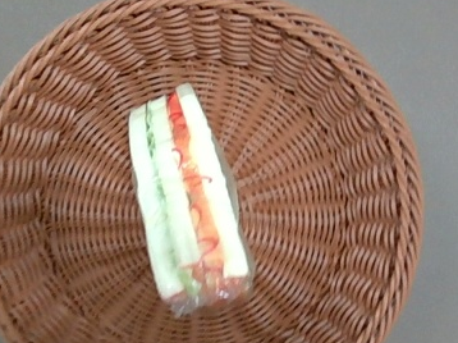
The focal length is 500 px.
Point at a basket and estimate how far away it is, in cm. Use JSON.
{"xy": [54, 291], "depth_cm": 35.6}
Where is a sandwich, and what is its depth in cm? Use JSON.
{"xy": [188, 205], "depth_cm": 25.9}
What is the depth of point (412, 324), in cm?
38.2
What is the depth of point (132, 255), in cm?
35.6
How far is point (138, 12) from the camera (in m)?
0.30
